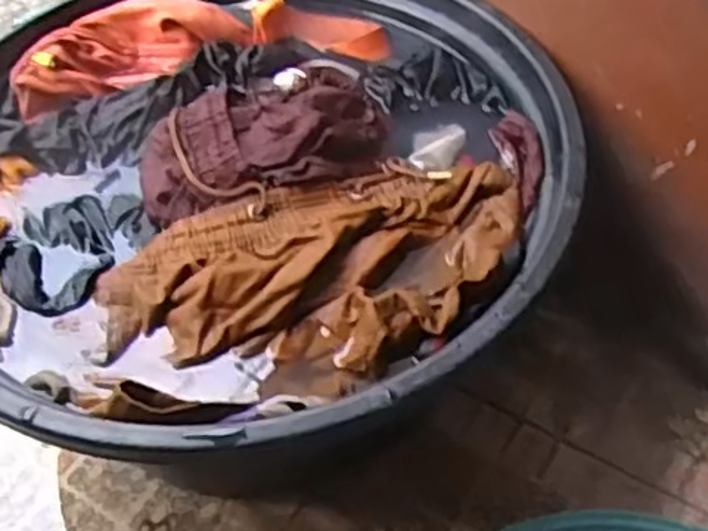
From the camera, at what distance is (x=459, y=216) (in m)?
0.684

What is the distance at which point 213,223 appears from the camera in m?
0.671

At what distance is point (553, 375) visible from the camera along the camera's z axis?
83.8cm

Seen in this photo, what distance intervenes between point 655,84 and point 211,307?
1.276 feet

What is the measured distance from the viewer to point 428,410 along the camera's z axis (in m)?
0.784

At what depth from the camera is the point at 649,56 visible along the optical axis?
669mm

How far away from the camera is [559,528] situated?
616 mm

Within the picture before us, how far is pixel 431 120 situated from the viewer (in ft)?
2.540

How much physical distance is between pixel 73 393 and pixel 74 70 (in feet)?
1.115

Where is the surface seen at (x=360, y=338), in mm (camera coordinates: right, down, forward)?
(5, 52, 601)

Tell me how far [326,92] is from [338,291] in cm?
19.9

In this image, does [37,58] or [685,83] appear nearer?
[685,83]

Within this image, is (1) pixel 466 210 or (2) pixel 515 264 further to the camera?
(1) pixel 466 210

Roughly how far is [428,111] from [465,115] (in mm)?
34

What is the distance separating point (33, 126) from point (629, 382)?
1.976ft

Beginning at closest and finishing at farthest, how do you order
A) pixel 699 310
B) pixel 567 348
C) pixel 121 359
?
pixel 121 359
pixel 699 310
pixel 567 348

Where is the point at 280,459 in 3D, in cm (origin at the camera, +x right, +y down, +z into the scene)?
(-6.7, 17.7, 77.2)

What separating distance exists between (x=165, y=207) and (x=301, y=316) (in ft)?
0.517

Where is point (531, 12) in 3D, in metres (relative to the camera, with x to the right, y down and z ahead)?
(0.159, -0.226, 0.763)

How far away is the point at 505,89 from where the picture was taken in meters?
0.775

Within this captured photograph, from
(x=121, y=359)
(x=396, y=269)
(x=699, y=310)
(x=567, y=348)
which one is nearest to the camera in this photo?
(x=121, y=359)

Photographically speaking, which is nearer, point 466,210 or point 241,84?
point 466,210

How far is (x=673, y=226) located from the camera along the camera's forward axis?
72.6cm
